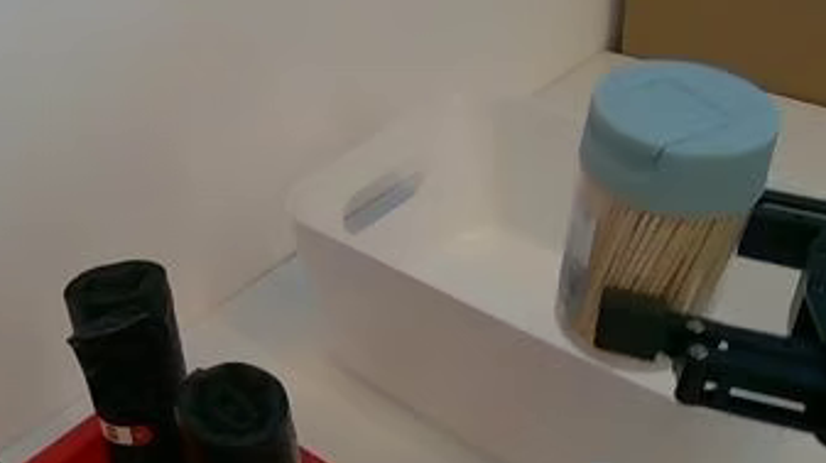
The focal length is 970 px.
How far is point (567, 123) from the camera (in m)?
0.626
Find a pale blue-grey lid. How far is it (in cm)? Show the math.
Position in the image: (682, 135)
Edges: (587, 118), (771, 159)
Span in the image = sqrt((771 - 587)**2 + (159 - 118)**2) = 189 px
Physical span ~ 4.8 cm
Depth = focal length * physical span / span in the image = 970 * 4.8 / 189 = 24.6 cm
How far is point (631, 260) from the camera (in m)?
0.268
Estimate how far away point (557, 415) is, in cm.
46.9
